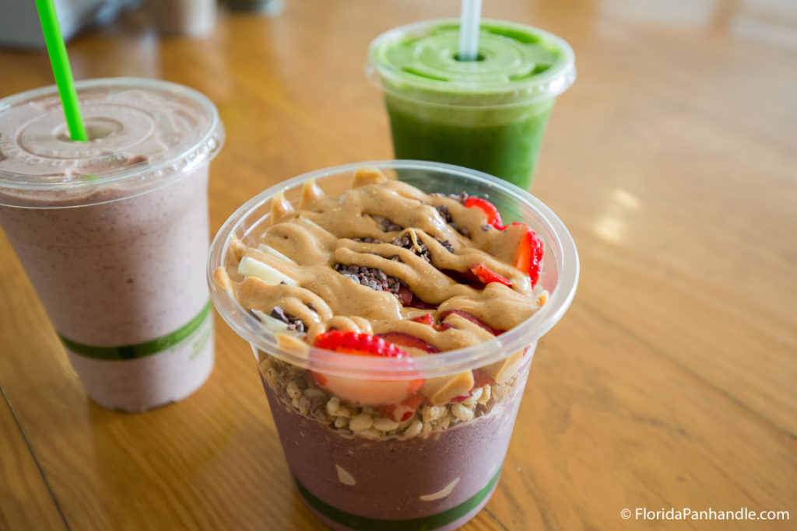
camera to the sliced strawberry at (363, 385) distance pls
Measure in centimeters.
32.3 cm
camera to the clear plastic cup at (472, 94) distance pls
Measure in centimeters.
43.5 cm
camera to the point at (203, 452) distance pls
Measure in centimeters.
40.6 cm
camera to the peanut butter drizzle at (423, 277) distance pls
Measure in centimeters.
36.1 cm
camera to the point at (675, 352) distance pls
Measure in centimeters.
44.4 cm
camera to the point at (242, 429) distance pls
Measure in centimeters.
41.6 cm
